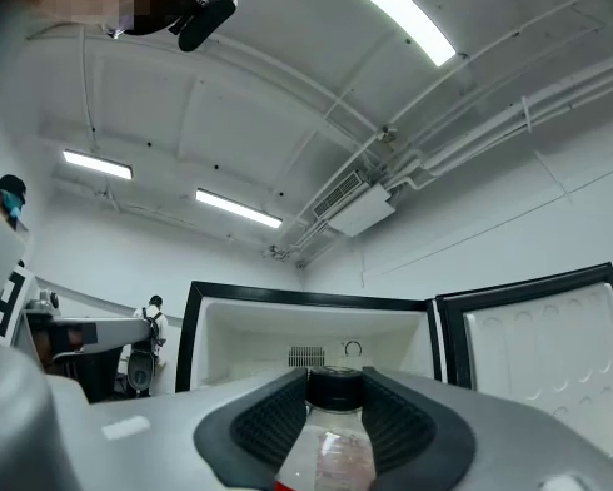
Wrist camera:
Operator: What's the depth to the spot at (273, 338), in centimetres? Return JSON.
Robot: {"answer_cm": 41.9}
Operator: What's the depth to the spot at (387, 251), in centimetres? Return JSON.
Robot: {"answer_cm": 257.1}
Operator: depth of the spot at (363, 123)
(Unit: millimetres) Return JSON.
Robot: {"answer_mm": 2125}
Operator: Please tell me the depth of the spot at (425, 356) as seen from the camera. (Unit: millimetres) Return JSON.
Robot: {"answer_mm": 258}
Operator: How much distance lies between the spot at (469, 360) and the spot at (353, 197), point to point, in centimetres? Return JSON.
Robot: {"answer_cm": 237.7}
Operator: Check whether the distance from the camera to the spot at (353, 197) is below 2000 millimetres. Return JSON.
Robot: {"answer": false}
